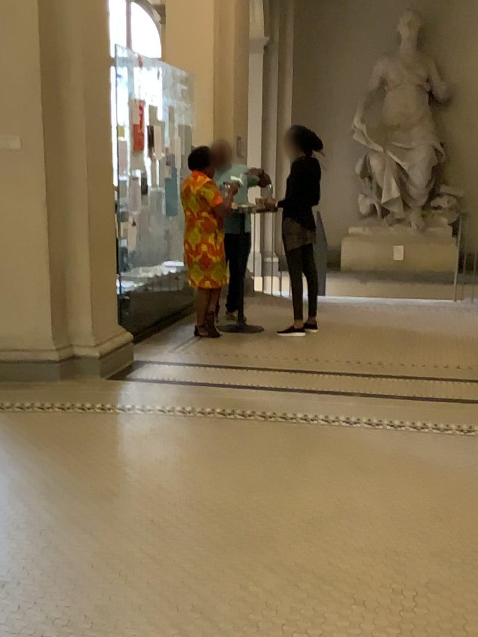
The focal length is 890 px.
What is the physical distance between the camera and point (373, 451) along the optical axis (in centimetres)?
452

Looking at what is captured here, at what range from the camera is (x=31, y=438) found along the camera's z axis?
4663 millimetres

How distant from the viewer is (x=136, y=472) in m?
4.18

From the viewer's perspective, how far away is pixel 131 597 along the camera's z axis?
9.56 feet

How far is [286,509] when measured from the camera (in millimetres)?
3733

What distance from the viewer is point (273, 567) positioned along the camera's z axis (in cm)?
317

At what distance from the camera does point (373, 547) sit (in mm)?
3360
